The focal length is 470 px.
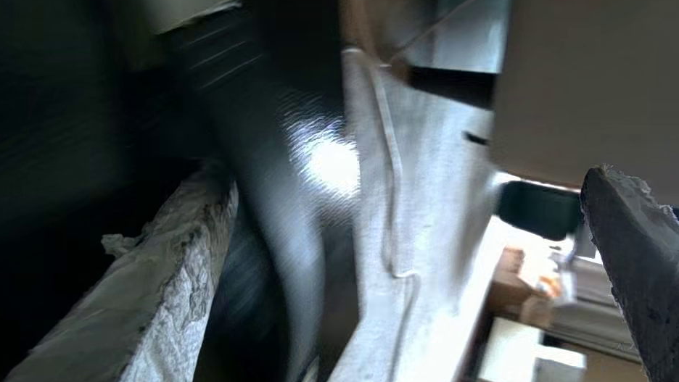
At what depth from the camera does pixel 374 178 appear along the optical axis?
648 mm

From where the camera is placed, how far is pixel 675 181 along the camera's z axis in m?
0.50

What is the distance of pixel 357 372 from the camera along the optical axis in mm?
767

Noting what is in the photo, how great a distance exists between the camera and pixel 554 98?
0.55m

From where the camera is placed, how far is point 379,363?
87.7 cm

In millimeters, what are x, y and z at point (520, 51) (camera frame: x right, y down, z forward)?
(219, -168, 558)

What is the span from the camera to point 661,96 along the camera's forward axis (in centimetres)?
48.6

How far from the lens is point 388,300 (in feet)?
2.76

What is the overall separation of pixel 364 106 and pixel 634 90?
0.30m

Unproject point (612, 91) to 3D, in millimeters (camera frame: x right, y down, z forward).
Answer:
(309, -113, 512)

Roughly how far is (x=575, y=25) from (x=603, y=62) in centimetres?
5.3

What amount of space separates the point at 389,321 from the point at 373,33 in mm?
547

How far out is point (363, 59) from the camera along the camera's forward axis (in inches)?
20.96

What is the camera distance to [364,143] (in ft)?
1.97

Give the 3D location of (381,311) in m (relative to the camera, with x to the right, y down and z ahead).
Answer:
(0.074, 0.213, 0.814)

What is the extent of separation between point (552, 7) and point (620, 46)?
87 millimetres

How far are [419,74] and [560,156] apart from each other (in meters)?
0.24
